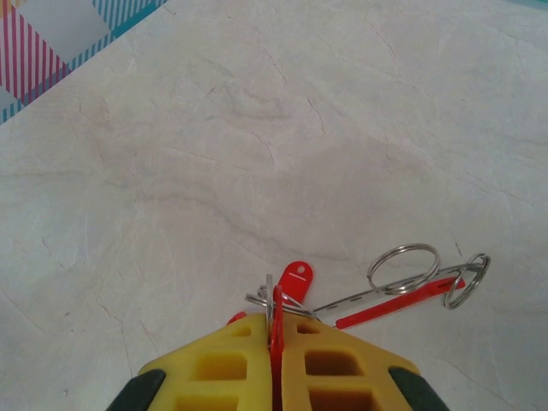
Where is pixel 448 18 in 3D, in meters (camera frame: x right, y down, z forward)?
(0.184, -0.194, 0.343)

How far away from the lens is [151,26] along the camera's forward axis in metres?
0.475

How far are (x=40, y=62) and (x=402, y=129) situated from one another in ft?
1.682

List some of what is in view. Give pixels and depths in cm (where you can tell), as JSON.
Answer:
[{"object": "keyring", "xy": [394, 308]}, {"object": "keys", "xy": [296, 277], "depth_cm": 24.9}, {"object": "table", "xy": [172, 170], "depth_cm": 33.2}]

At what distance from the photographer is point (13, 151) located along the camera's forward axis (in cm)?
41.1

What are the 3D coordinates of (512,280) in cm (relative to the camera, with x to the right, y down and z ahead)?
(15.6, 4.7, 21.4)

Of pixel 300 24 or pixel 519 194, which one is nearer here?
pixel 519 194

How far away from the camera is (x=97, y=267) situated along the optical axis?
29.7cm

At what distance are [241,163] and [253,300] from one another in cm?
13.2

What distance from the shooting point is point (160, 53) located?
43.7 cm

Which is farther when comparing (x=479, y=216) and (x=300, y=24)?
(x=300, y=24)

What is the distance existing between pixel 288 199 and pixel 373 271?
9.0 cm

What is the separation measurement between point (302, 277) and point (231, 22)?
0.352 meters

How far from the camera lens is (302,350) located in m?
0.070

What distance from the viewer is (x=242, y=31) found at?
16.47 inches

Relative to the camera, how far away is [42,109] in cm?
44.1

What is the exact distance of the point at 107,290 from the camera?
283 millimetres

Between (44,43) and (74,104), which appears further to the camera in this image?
(44,43)
